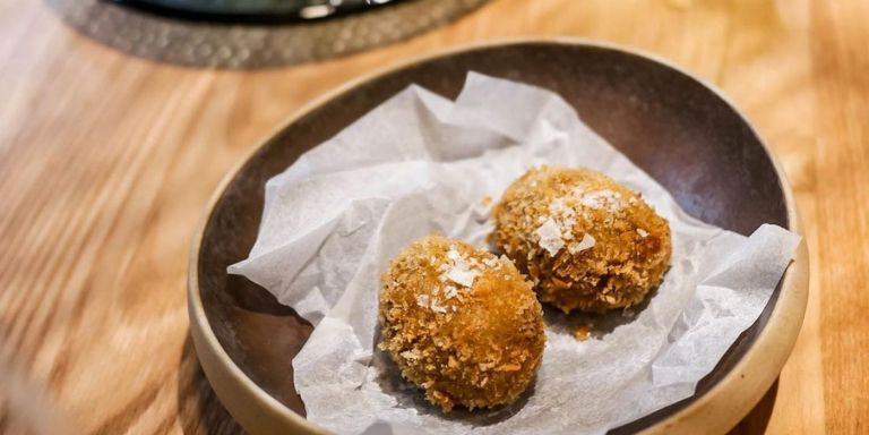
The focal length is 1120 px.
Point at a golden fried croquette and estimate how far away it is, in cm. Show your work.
Location: (582, 239)
Edge pixels: (500, 201), (661, 275)
Size in the image = sqrt((661 - 500)**2 + (275 - 201)**2) = 177 px
True size ~ 5.2 cm
Depth = focal length * true size / size in the image = 1120 * 5.2 / 177 = 32.9 cm
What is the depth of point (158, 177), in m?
0.41
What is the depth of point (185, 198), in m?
0.41
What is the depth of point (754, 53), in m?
0.42
